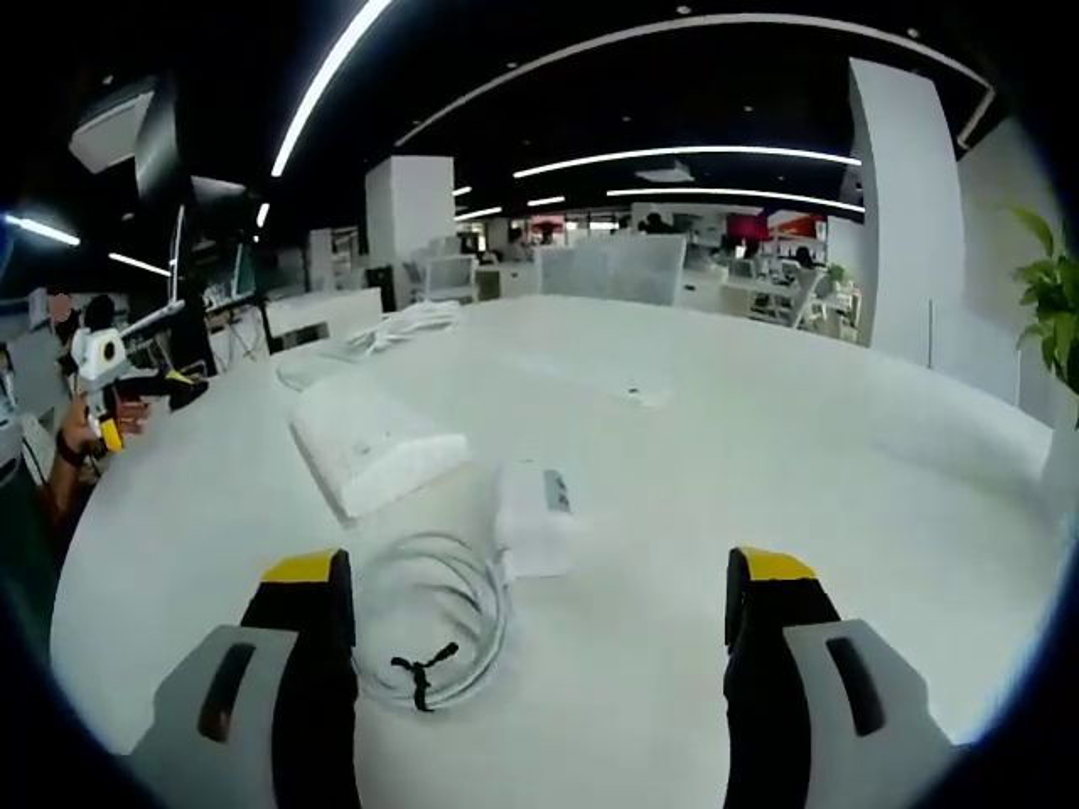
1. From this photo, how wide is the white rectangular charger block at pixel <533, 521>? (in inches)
1.2 inches
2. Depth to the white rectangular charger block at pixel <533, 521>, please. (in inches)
5.4 inches
